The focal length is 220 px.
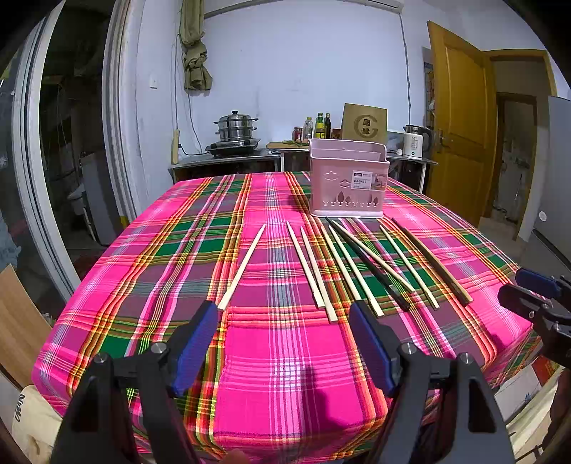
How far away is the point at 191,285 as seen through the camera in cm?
24.3

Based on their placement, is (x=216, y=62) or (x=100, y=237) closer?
(x=216, y=62)

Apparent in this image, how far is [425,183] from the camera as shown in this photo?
4.448 ft

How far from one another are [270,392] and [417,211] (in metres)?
0.469

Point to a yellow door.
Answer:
(460, 118)

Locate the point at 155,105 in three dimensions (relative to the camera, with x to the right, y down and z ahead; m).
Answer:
(-0.760, -0.836, 0.957)

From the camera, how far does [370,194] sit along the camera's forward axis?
0.376 m

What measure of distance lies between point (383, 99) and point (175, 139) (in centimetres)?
163.4

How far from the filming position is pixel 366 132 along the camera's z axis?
3.818 feet

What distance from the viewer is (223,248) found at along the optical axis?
1.025ft

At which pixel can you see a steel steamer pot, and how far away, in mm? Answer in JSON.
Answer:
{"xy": [236, 130], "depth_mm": 1295}

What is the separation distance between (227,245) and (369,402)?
0.889 ft

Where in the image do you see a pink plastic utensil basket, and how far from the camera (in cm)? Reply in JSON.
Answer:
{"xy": [348, 178], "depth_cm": 36.3}

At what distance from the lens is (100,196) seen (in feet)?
4.157

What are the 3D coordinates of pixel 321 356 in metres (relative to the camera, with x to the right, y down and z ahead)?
(0.032, 0.092, 0.163)

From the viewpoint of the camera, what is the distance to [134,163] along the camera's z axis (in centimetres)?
94.5

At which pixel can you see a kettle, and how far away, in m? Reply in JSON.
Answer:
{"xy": [414, 141], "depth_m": 1.150}

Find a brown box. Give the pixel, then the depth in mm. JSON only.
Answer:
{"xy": [364, 123], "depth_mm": 1130}

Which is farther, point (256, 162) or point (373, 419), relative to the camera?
point (256, 162)

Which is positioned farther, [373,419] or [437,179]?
[437,179]

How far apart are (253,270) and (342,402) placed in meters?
0.184

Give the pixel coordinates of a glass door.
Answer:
(64, 143)

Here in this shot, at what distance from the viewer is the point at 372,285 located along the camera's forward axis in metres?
0.236
